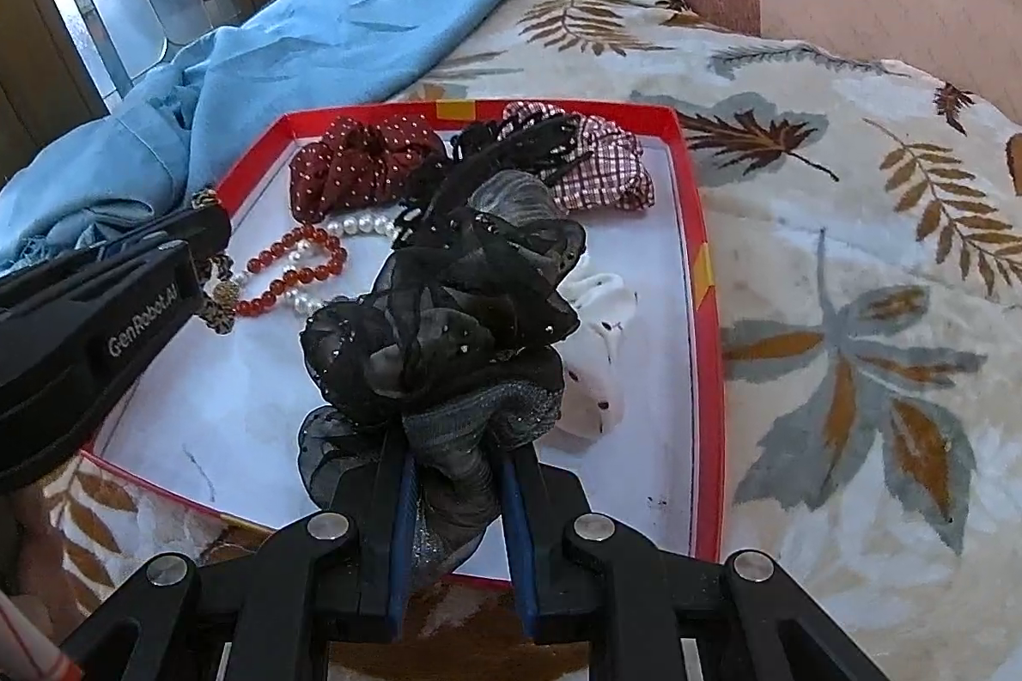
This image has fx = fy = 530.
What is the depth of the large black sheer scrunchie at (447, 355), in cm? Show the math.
True size ~ 4.7 cm
Edge pixels: (368, 293), (543, 433)
Size in the image = sqrt((543 - 368)**2 + (433 - 293)**2) = 224 px
Depth = focal length * true size / size in the image = 530 * 4.7 / 224 = 11.1 cm
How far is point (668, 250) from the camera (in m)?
0.234
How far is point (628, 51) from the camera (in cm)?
40.9
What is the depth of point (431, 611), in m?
0.144
